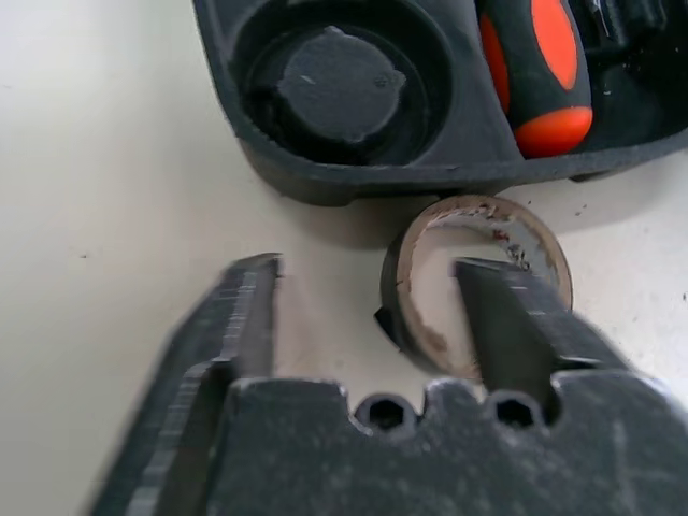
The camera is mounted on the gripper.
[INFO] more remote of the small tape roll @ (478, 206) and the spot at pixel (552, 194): spot at pixel (552, 194)
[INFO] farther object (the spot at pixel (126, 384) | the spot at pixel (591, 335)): spot at pixel (126, 384)
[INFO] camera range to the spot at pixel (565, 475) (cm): 4.9
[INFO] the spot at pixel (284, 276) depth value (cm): 11.5
